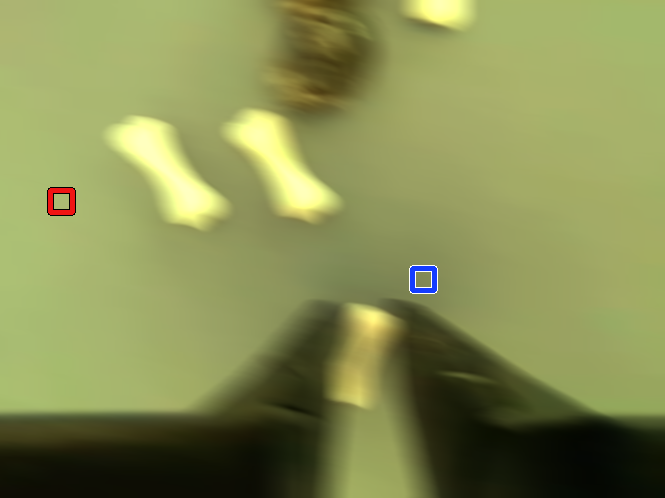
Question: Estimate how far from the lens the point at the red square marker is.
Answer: 103 mm.

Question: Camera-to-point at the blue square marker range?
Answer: 108 mm.

